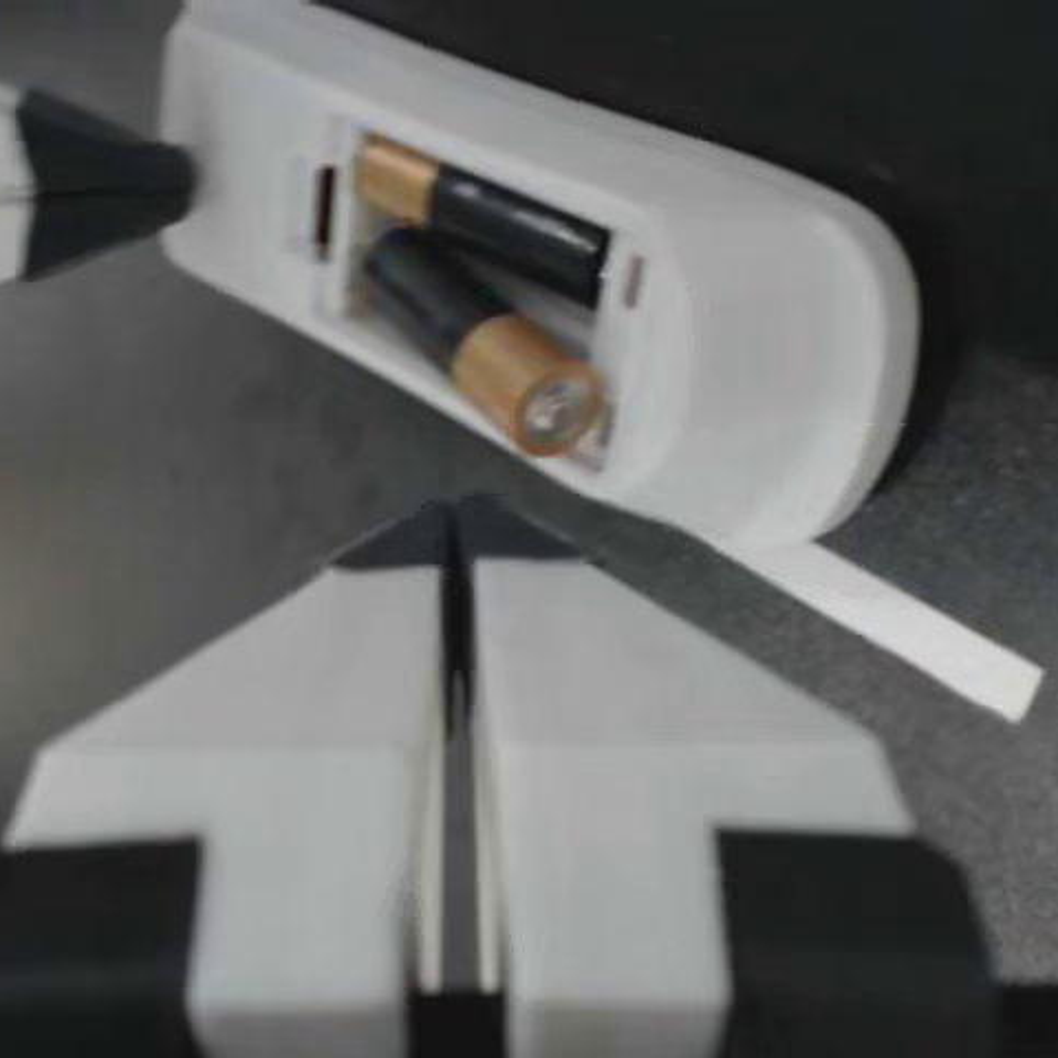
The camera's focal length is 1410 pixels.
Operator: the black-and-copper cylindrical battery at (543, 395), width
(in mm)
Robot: 13 mm
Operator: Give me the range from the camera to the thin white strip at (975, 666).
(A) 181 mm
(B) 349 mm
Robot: (A) 181 mm
